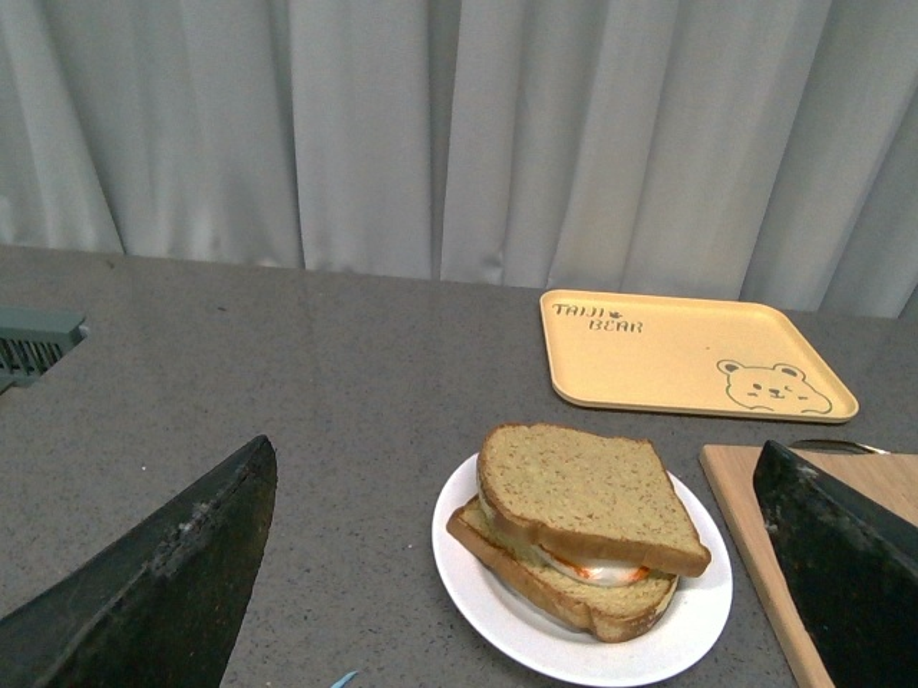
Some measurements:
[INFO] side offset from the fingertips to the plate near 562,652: Right 4.9 cm.
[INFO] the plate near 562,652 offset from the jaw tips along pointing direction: 11.5 cm.
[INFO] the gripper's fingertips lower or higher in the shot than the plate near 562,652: Higher.
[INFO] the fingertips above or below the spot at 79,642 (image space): Above.
